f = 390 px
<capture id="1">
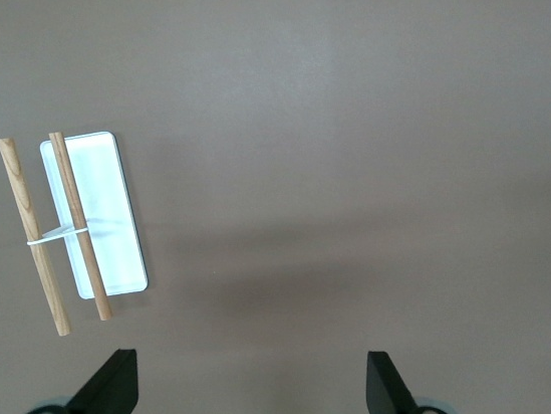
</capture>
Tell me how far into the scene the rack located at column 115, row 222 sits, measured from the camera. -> 575 millimeters
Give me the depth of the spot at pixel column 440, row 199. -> 572 millimeters
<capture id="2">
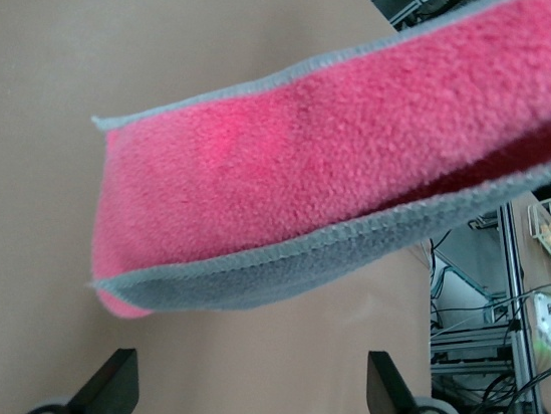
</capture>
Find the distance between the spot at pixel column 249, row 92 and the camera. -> 124 millimeters
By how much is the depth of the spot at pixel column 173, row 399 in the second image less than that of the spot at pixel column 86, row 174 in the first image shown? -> 79 millimeters
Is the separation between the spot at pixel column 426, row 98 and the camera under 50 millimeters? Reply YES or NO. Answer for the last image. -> NO
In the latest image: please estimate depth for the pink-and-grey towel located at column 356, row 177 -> 110 millimeters
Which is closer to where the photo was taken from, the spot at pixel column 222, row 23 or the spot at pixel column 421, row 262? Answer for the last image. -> The spot at pixel column 222, row 23
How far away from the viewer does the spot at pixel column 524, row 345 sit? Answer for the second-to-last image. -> 613 millimeters
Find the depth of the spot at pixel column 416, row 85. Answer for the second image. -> 103 millimeters
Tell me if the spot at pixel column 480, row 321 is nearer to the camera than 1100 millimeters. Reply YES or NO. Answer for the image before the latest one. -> YES
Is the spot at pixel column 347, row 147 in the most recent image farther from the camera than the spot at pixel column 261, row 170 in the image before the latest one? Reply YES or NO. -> NO
